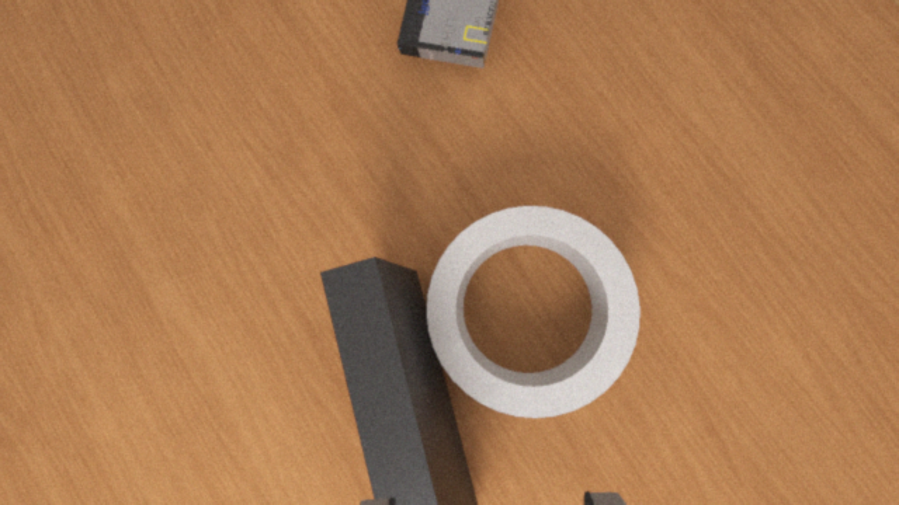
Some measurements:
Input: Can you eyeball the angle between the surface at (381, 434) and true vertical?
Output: 90 deg
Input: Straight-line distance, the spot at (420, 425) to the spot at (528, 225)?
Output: 11.3 cm
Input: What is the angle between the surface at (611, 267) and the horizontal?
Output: 0 deg
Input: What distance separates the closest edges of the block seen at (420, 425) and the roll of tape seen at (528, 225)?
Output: 0.5 cm
